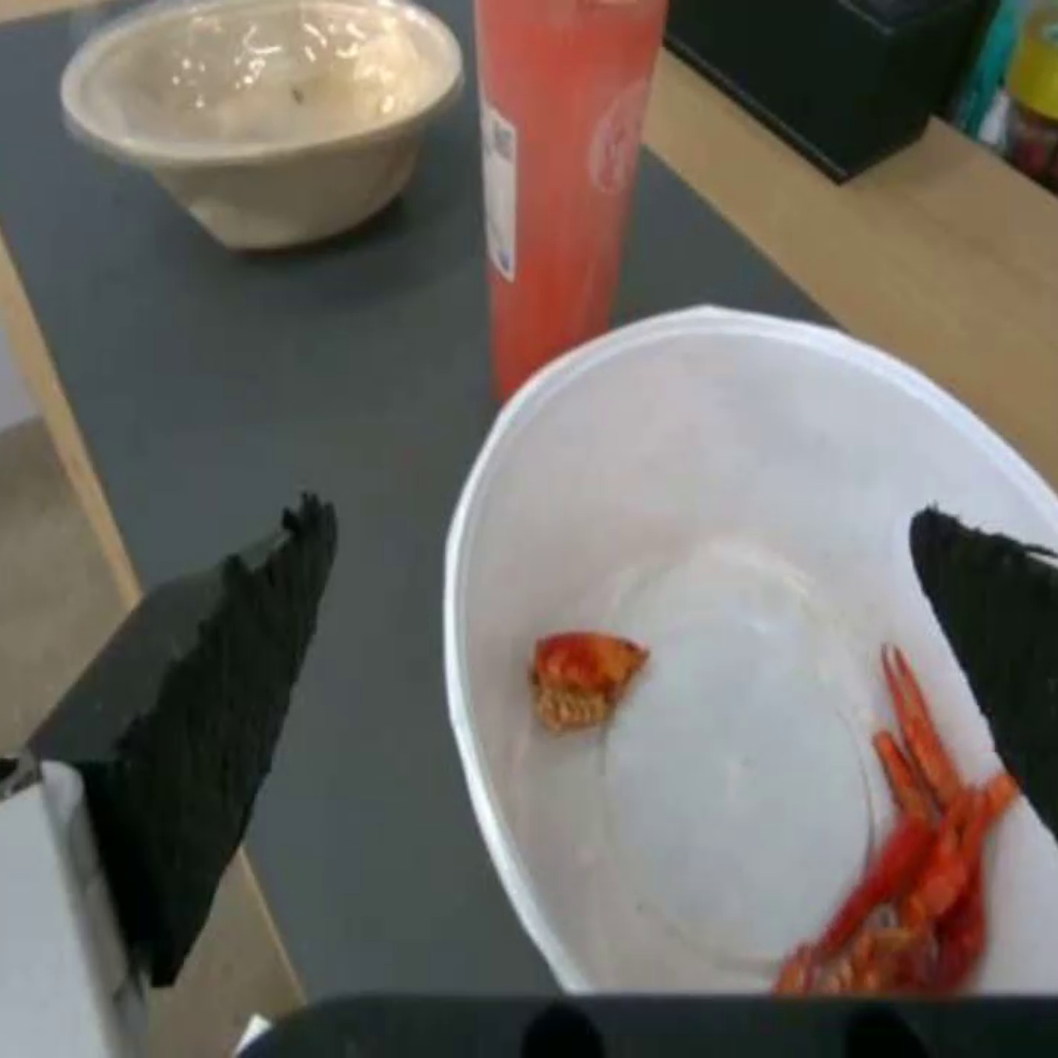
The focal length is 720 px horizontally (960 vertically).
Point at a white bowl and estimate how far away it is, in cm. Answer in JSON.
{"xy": [279, 115], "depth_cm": 45.5}
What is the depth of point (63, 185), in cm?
44.9
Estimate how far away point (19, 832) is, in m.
0.07
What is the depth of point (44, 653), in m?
1.07
